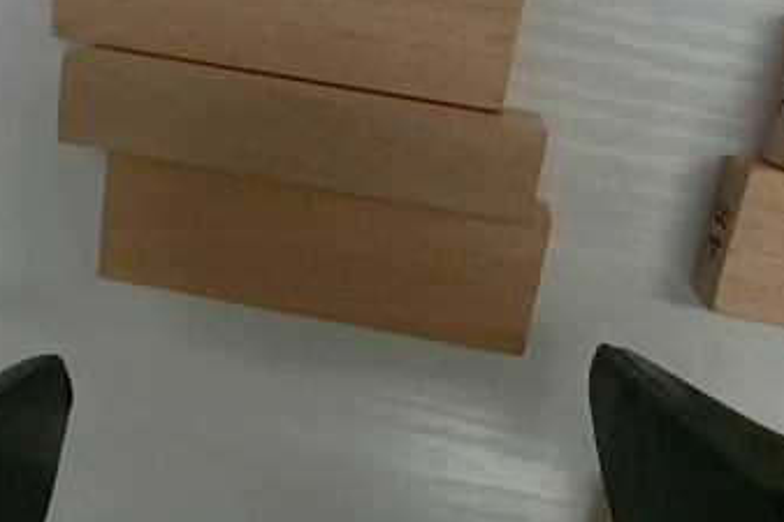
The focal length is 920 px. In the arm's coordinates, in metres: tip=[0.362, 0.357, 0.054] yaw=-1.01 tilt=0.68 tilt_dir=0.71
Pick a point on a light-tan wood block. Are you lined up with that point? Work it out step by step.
Light-tan wood block: at (253, 242)
Spot straight below the gripper: (347, 332)
Gap right in the image ≈ -0.013 m
Gap up in the image ≈ 0.020 m
Image right, in the arm's axes = (cos(yaw), sin(yaw)) = (cos(-1.01), sin(-1.01)) = (0.532, -0.847)
Image up, in the arm's axes = (-sin(yaw), cos(yaw)) = (0.847, 0.532)
Move = gap right × image right + gap up × image up = -0.013 × (0.532, -0.847) + 0.020 × (0.847, 0.532) = (0.010, 0.022) m
New position = tip + move = (0.362, 0.357) + (0.010, 0.022) = (0.372, 0.379) m
Distance to move = √(0.010² + 0.022²) = 0.024 m
Lined up (within 0.02 m)? 0.024 ≥ 0.02, so no
